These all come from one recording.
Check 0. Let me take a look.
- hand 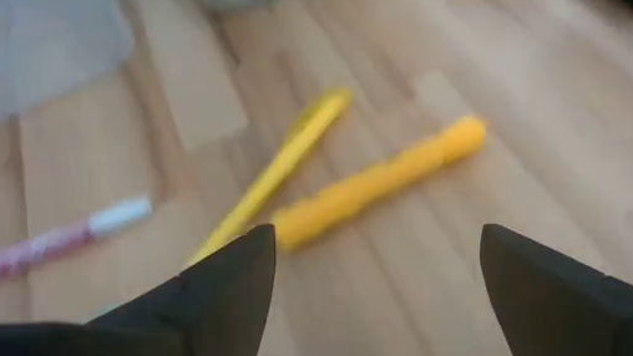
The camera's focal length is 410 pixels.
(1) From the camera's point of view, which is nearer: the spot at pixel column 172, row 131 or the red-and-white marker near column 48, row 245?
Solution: The red-and-white marker near column 48, row 245 is closer.
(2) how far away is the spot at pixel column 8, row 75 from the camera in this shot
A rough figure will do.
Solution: Close to 296 mm.
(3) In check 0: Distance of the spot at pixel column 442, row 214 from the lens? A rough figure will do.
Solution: The depth is 199 mm.
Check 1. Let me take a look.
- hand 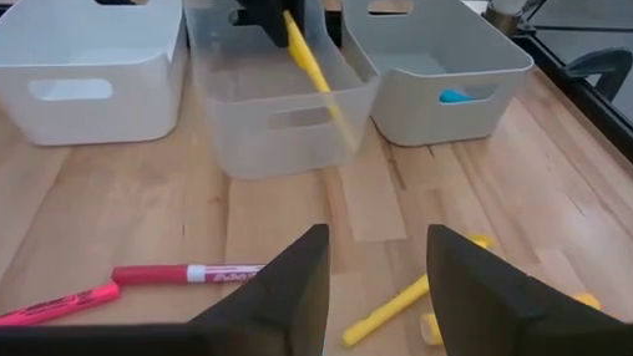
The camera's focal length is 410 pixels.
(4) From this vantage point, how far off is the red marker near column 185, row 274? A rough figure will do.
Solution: 267 mm from the camera.
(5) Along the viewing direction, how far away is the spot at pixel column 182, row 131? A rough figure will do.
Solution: Roughly 386 mm from the viewpoint.
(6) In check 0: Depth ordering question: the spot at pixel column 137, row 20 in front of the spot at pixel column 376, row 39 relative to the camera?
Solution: no
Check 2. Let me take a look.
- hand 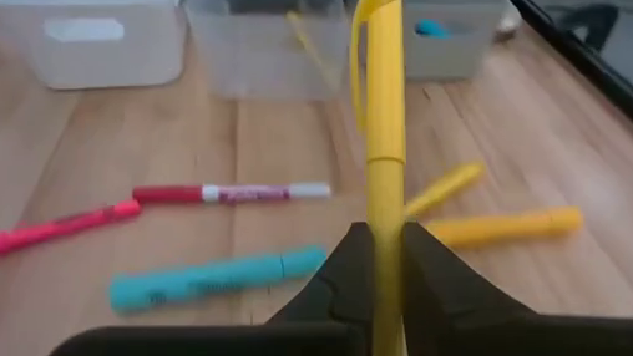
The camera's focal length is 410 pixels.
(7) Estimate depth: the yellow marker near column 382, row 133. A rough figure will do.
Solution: About 107 mm.
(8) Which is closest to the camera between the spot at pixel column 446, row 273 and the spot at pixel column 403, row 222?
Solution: Going with the spot at pixel column 446, row 273.
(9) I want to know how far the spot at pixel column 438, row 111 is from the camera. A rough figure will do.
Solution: I'd estimate 379 mm.
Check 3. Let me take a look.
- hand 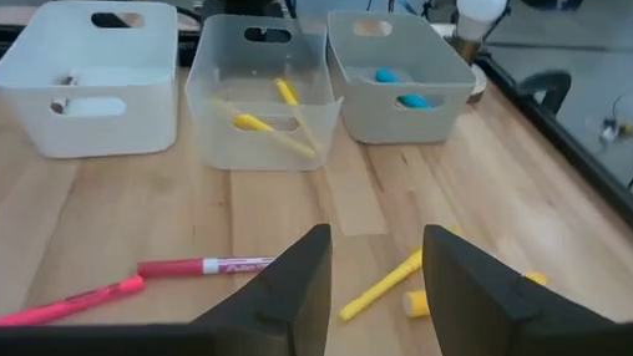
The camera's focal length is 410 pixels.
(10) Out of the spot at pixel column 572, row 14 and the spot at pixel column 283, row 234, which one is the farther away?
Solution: The spot at pixel column 572, row 14, it's more distant.
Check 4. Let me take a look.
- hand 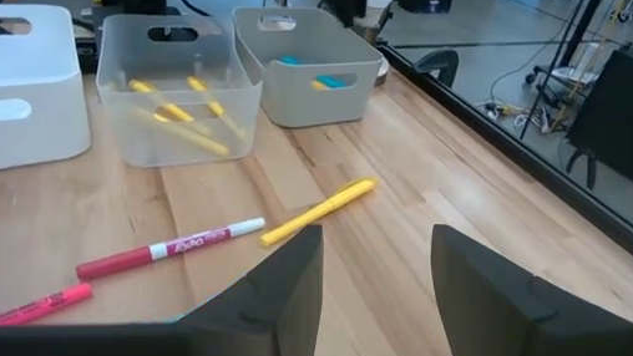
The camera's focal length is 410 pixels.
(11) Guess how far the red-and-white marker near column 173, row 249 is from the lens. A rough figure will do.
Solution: The depth is 307 mm.
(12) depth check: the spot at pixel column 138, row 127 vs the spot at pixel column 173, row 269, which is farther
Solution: It would be the spot at pixel column 138, row 127.
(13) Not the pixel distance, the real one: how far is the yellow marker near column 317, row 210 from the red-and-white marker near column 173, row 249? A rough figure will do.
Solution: Roughly 121 mm in a straight line.
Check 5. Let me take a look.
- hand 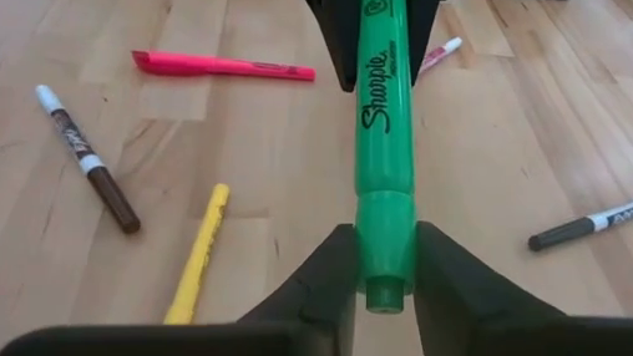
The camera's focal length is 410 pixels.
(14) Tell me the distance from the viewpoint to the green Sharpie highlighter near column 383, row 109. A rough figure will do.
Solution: It's 114 mm away.
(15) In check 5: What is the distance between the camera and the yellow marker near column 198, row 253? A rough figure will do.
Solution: Roughly 214 mm.
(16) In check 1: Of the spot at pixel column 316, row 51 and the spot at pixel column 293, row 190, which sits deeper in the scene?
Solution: The spot at pixel column 316, row 51, it's more distant.
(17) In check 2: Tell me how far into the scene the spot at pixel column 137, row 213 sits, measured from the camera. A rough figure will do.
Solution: 280 mm or so.
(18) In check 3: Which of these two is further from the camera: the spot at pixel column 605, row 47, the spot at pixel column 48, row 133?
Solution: My answer is the spot at pixel column 605, row 47.
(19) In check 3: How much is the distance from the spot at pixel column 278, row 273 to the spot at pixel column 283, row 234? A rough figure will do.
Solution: About 274 mm, straight-line.
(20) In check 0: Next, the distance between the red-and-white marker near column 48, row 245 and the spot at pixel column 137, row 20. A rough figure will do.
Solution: That's roughly 178 mm.
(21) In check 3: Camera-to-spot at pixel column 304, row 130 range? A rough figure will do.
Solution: Looks like 374 mm.
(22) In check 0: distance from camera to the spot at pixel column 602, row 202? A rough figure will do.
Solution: Roughly 189 mm.
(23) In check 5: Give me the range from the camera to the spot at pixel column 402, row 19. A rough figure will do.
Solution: Estimated at 133 mm.
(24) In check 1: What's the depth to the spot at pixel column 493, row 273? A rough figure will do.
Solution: Around 75 mm.
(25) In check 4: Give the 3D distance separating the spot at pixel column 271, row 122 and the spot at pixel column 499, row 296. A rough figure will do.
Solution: Close to 431 mm.
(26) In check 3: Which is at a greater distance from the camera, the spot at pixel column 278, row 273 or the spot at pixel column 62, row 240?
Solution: Looks like the spot at pixel column 62, row 240.
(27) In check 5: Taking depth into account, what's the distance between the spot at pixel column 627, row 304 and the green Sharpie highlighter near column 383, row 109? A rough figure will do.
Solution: Just about 217 mm.
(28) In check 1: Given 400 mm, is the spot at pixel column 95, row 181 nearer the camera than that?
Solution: yes
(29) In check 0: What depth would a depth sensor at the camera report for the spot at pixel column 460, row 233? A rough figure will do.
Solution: It's about 193 mm away.
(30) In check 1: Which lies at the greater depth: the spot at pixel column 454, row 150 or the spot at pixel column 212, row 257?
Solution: The spot at pixel column 454, row 150, by depth.
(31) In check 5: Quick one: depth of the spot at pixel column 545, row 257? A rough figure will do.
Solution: Approximately 238 mm.
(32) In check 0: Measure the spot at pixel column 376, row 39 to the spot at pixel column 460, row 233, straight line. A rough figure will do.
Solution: 142 mm
